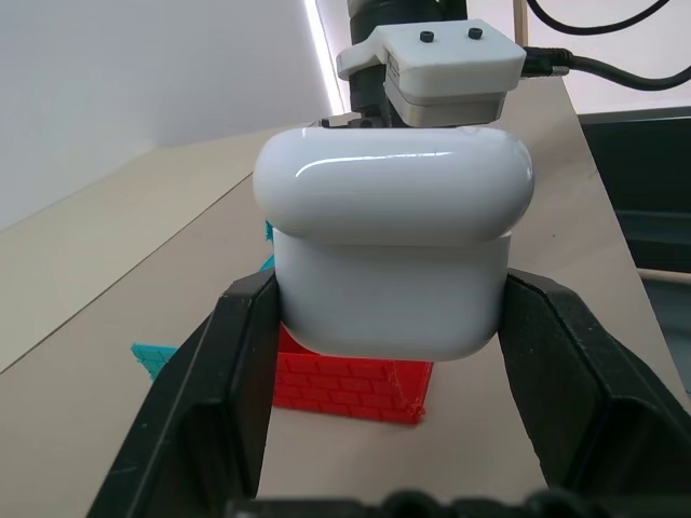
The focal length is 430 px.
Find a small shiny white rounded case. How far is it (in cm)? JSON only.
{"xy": [392, 220], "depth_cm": 7.5}
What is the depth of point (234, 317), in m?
0.07
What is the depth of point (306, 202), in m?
0.07
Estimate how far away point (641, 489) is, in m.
0.06
